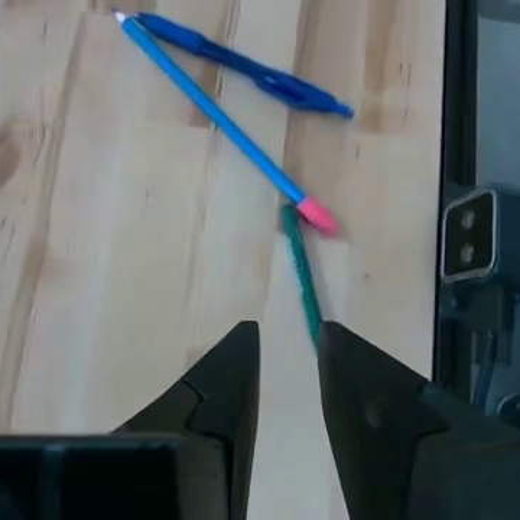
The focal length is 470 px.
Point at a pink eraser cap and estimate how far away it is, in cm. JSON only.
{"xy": [312, 210], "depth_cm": 25.8}
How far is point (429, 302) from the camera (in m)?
0.262
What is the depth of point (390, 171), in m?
0.275
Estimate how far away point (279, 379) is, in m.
0.248
